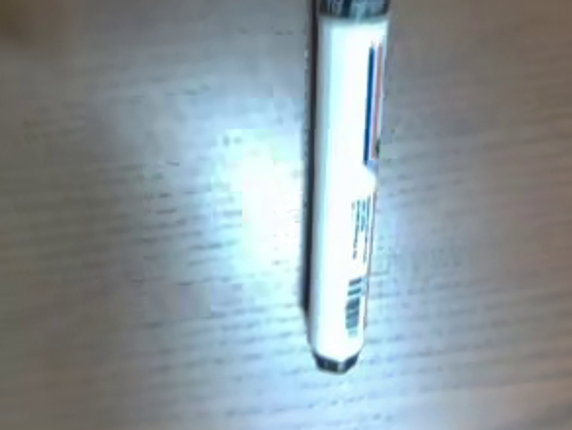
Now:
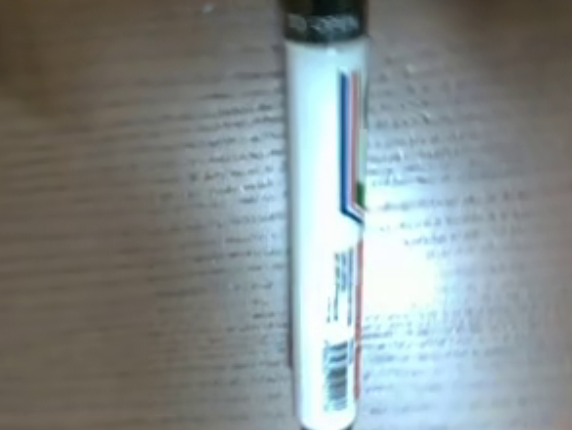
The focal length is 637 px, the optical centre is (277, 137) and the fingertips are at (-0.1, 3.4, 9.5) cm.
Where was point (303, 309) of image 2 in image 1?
[324, 251]
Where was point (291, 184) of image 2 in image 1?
[316, 141]
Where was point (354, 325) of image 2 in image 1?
[367, 262]
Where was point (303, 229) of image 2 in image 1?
[325, 180]
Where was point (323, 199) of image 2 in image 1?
[346, 154]
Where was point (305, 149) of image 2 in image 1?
[332, 111]
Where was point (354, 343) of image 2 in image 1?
[366, 278]
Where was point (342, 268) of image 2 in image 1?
[361, 213]
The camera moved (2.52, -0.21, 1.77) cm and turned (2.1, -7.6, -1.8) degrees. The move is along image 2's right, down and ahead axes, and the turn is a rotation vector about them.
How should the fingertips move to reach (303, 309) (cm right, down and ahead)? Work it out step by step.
In image 1: (324, 251)
Lens distortion: small
With the camera's turn undone = (324, 251) rotated by (-2.1, 7.6, 1.8) degrees = (407, 280)
Disparity in x = 407 - 303 = 104 px
Pixels from centre = 407 - 277 = 130 px
Depth = (focal length * move right - pixels from centre * move ahead) / disparity = (637 * 2.52 - 130 * 1.77) / 104 = (1605.24 - 230.1) / 104 = 1375.14 / 104 = 13.2 cm
Right of the camera = (x - centre x) * depth / focal length = (303 - 277) * 13.2 / 637 = 0.5 cm
Down from the camera = (y - centre y) * depth / focal length = (309 - 137) * 13.2 / 637 = 3.6 cm
From the fingertips = (right, down, depth) - fingertips = (0.5, 3.6, 13.2) - (-0.1, 3.4, 9.5) = (0.6, 0.2, 3.7) cm
Between the fingers? no
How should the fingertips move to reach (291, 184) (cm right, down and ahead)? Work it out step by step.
In image 1: (316, 141)
Lens distortion: small
With the camera's turn undone = (316, 141) rotated by (-2.1, 7.6, 1.8) degrees = (402, 167)
Disparity in x = 402 - 291 = 111 px
Pixels from centre = 402 - 277 = 125 px
Depth = (focal length * move right - pixels from centre * move ahead) / disparity = (637 * 2.52 - 125 * 1.77) / 111 = (1605.24 - 221.25) / 111 = 1383.99 / 111 = 12.5 cm
Right of the camera = (x - centre x) * depth / focal length = (291 - 277) * 12.5 / 637 = 0.3 cm
Down from the camera = (y - centre y) * depth / focal length = (184 - 137) * 12.5 / 637 = 0.9 cm
From the fingertips = (right, down, depth) - fingertips = (0.3, 0.9, 12.5) - (-0.1, 3.4, 9.5) = (0.4, -2.5, 3.0) cm
Between the fingers? no
